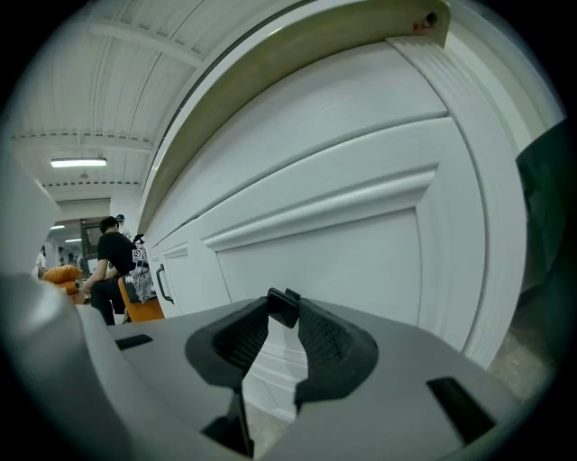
<question>how about point 313,207, is it farther than 2.8 inches from the camera
Return a boolean.</question>
<answer>true</answer>
<question>Which is nearer to us in this shot, point 176,125 or point 183,291?</question>
<answer>point 176,125</answer>
<question>Checking: how far is the small black drawer handle @ 281,305 from point 321,225?</question>
<answer>2.9 inches</answer>
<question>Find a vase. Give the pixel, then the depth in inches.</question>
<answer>There isn't a vase in this view.</answer>
